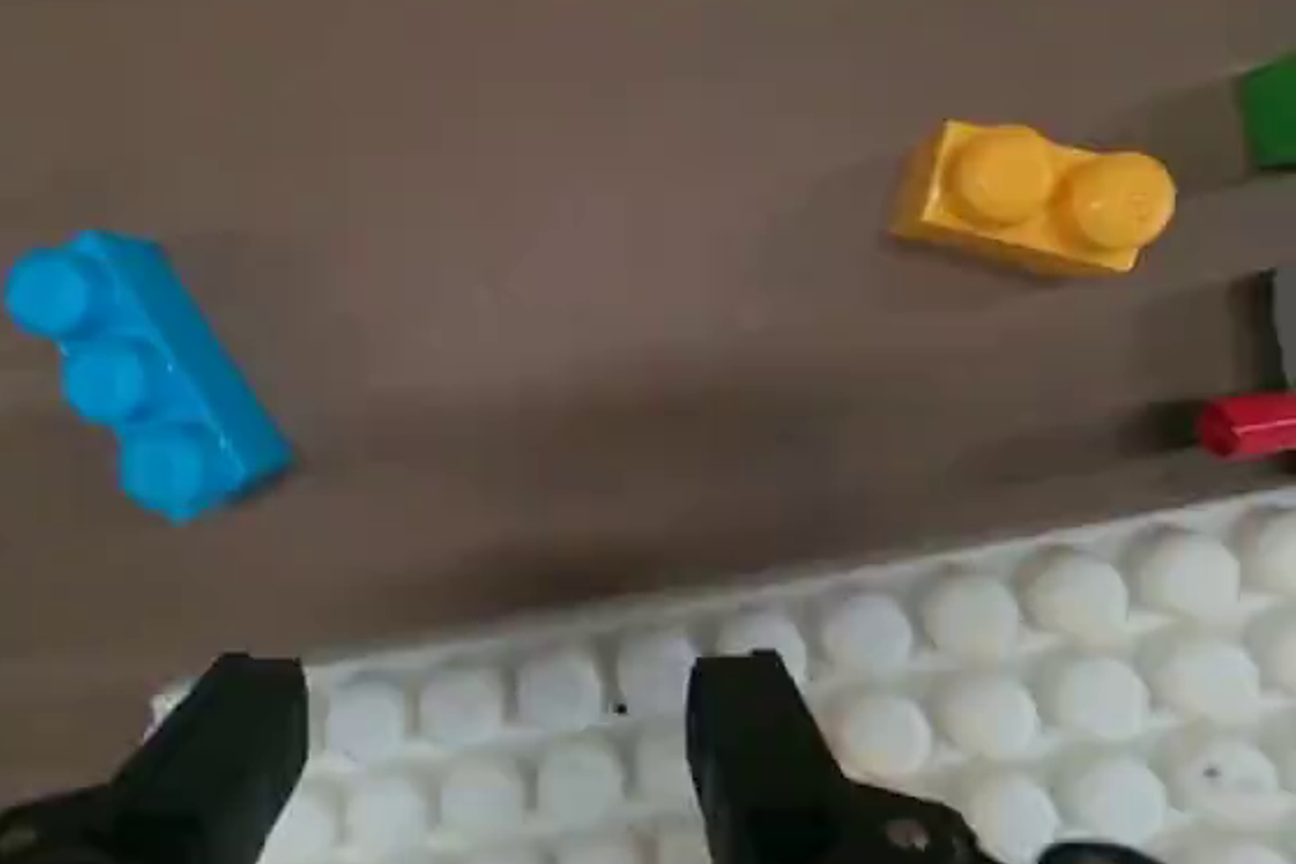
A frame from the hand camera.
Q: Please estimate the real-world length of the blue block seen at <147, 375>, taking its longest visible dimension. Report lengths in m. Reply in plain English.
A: The length of the blue block seen at <147, 375> is about 0.095 meters.
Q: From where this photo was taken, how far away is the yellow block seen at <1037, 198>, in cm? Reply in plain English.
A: The yellow block seen at <1037, 198> is at a depth of 24.2 centimeters.
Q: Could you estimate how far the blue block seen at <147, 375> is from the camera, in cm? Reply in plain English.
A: The distance from the camera to the blue block seen at <147, 375> is 27.1 centimeters.
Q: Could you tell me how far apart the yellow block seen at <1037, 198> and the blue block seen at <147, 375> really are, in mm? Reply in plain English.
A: The straight-line distance between the yellow block seen at <1037, 198> and the blue block seen at <147, 375> is 261 millimeters.
